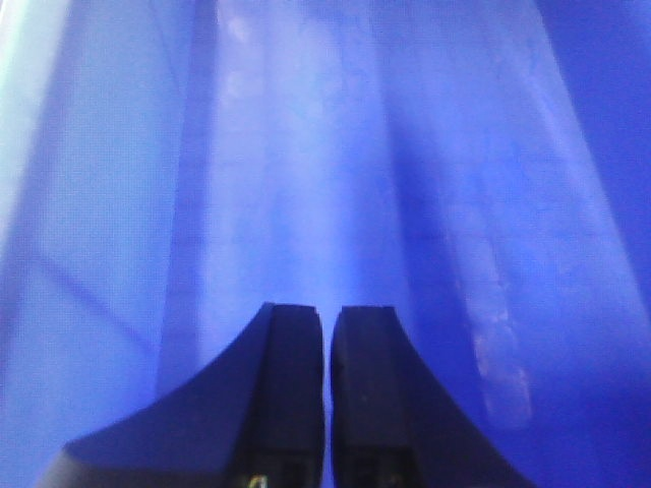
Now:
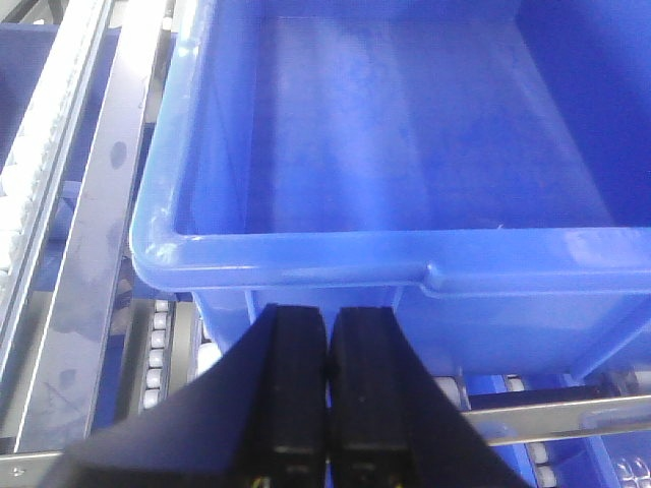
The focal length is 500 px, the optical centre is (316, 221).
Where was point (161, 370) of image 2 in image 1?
hidden
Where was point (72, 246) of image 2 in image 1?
out of view
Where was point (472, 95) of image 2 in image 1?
[475, 121]
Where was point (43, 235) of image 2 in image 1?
out of view
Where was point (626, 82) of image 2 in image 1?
out of view
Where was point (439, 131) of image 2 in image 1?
[430, 182]
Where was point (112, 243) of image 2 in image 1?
out of view
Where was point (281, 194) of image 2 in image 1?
[211, 293]
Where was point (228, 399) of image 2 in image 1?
on the gripper
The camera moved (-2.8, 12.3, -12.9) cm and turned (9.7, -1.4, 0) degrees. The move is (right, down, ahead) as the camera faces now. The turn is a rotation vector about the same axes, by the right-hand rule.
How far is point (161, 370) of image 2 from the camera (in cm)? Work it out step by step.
Match in image 1: hidden, so can't triangulate
Estimated depth ≈ 95.2 cm
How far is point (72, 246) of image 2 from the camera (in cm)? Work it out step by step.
Match in image 1: out of view, so can't triangulate
Estimated depth ≈ 37.1 cm
